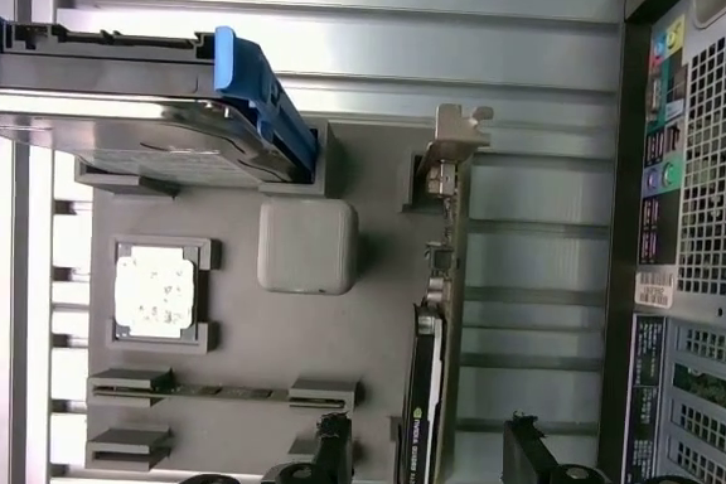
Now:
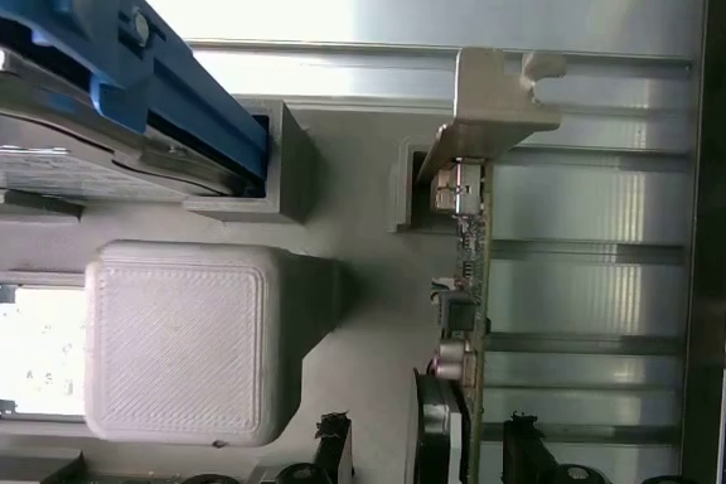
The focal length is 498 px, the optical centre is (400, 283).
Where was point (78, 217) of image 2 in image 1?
[173, 197]
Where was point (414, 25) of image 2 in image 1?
[416, 63]
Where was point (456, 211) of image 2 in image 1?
[440, 192]
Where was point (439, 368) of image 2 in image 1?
[429, 295]
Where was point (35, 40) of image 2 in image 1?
[250, 105]
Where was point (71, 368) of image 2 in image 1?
[170, 303]
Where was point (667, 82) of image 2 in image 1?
[598, 107]
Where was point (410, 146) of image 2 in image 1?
[412, 152]
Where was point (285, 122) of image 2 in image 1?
[328, 134]
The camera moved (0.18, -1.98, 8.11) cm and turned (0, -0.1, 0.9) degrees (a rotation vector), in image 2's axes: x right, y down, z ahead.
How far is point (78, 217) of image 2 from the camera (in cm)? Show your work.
Same point in image 1: (173, 197)
Lens distortion: small
Without the rotation = (173, 197) rotated by (0, 0.1, -0.9) degrees = (173, 201)
Parallax in x = 173 - 78 = 95 px
Pixels from centre = 173 - 400 = -227 px
Depth = (focal length * move right - pixels from centre * move ahead) / parallax = (498 * 0.18 - (-227) * 8.11) / 95 = (89.64 - (-1840.97)) / 95 = 1930.61 / 95 = 20.3 cm
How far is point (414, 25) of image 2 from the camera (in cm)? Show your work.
Same point in image 1: (416, 63)
Lens distortion: small
Without the rotation = (416, 63) rotated by (0, 0.1, -0.9) degrees = (413, 63)
Parallax in y = 63 - 25 = 38 px
Pixels from centre = 63 - 283 = -220 px
Depth = (focal length * move down - pixels from centre * move ahead) / parallax = (498 * (-1.98) - (-220) * 8.11) / 38 = (-986.04 - (-1784.2)) / 38 = 798.16 / 38 = 21.0 cm
